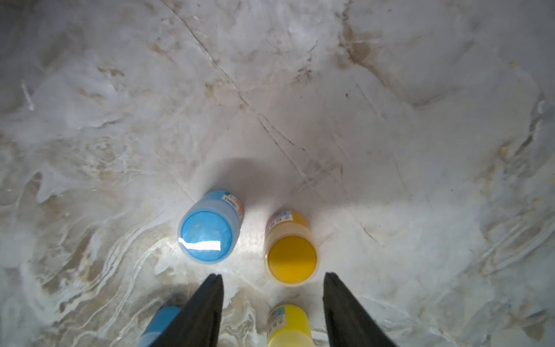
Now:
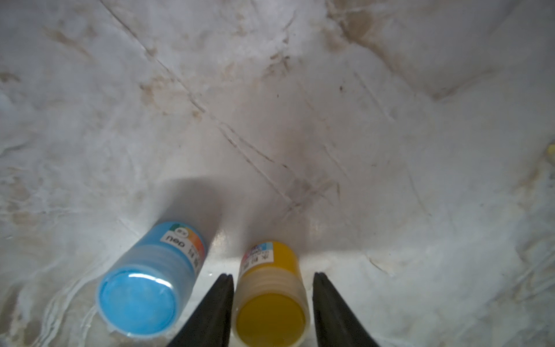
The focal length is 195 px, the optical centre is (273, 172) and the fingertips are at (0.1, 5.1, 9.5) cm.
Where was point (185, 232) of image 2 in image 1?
[234, 198]
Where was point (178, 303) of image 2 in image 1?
[233, 240]
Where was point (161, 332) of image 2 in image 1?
[218, 260]
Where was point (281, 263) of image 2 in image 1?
[298, 221]
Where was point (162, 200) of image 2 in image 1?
[209, 168]
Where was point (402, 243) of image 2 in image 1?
[390, 217]
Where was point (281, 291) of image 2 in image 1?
[300, 235]
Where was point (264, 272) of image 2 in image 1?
[287, 225]
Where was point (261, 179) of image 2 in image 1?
[284, 158]
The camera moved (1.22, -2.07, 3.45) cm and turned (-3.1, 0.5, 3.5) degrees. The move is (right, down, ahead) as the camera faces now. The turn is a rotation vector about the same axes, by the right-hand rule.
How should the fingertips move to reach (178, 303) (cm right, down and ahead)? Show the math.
Same point in image 1: (233, 240)
Lens distortion: small
Corrected for the turn = (233, 240) rotated by (3.1, -0.5, -3.5) degrees = (236, 231)
Parallax in y = 231 - 303 = -72 px
Pixels from centre = 231 - 172 = 59 px
Depth = (focal length · move down - pixels from centre · move ahead) / parallax = (195 · (-2.07) - 59 · 3.45) / (-72) = (-403.65 - 203.55) / (-72) = -607.2 / (-72) = 8.4 cm
Right of the camera ≈ -4.1 cm
Down from the camera ≈ 5.3 cm
Offset = (right, down, depth) - fingertips = (-4.1, 5.3, 8.4) - (0.1, 5.1, 9.5) = (-4.2, 0.2, -1.1) cm
Between the fingers? maybe
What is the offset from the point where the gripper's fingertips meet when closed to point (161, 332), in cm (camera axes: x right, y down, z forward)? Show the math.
Same point in image 1: (218, 260)
Lens distortion: small
Corrected for the turn = (218, 260) rotated by (3.1, -0.5, -3.5) degrees = (222, 251)
Parallax in y = 251 - 332 = -81 px
Pixels from centre = 251 - 172 = 79 px
Depth = (focal length · move down - pixels from centre · move ahead) / parallax = (195 · (-2.07) - 79 · 3.45) / (-81) = (-403.65 - 272.55) / (-81) = -676.2 / (-81) = 8.3 cm
Right of the camera ≈ -4.8 cm
Down from the camera ≈ 6.4 cm
Offset = (right, down, depth) - fingertips = (-4.8, 6.4, 8.3) - (0.1, 5.1, 9.5) = (-4.9, 1.3, -1.2) cm
Between the fingers? maybe
